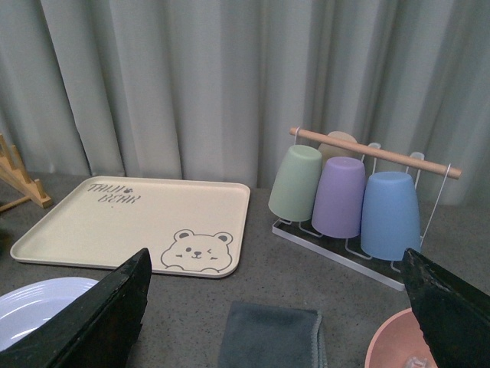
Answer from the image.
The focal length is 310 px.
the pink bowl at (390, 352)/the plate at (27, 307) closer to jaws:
The pink bowl.
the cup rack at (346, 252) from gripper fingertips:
42.7 cm.
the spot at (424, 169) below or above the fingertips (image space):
Above.
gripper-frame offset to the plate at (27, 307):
Left: 29.1 cm; down: 26.0 cm; forward: 18.5 cm.
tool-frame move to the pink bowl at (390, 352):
Right: 13.5 cm; down: 21.9 cm; forward: 10.1 cm.
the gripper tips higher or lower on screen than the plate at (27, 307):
Higher.
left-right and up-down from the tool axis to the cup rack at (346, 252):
Right: 15.3 cm; down: 26.6 cm.
